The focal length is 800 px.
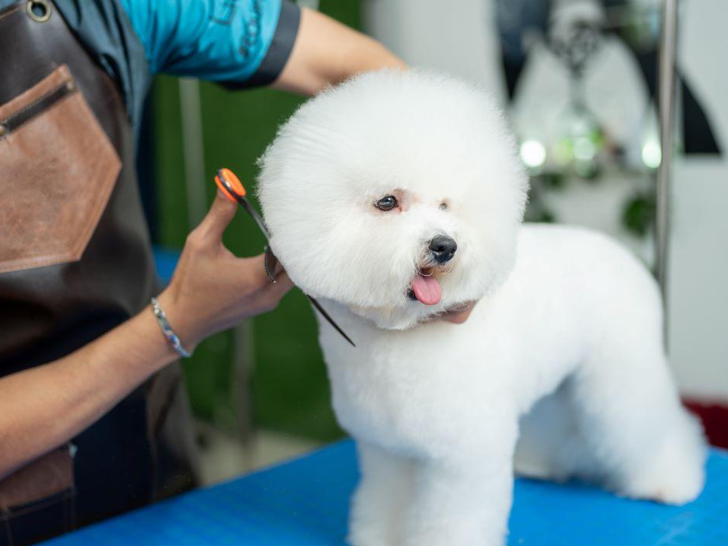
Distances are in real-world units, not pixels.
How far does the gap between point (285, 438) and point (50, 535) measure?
146cm

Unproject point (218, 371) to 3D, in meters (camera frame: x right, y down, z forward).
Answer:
(-0.48, 0.32, 2.61)

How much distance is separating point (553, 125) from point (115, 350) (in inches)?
73.8

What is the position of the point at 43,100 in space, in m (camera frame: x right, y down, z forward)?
(-0.33, -0.18, 0.84)

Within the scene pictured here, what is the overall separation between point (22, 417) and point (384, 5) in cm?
227

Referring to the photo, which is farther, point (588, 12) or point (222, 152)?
point (222, 152)

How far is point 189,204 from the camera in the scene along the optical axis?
305 centimetres

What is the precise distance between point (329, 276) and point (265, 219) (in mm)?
80

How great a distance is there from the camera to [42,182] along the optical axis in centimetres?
84

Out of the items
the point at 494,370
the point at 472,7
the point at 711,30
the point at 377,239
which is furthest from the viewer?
the point at 472,7

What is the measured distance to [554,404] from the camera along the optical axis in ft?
3.37

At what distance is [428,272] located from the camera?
0.63 metres

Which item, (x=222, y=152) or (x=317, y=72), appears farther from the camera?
(x=222, y=152)

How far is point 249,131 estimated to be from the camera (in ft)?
9.08

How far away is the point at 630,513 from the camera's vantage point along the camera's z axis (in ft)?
3.11

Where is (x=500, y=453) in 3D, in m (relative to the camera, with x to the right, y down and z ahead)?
(0.13, 0.17, 0.75)

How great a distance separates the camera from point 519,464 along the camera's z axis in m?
1.07

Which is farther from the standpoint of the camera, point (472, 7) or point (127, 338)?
point (472, 7)

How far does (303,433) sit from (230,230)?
1365mm

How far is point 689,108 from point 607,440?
1.43m

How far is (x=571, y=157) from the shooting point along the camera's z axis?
2.35 metres

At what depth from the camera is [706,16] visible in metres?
2.07

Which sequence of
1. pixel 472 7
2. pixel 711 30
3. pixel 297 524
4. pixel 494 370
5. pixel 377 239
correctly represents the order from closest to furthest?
pixel 377 239
pixel 494 370
pixel 297 524
pixel 711 30
pixel 472 7
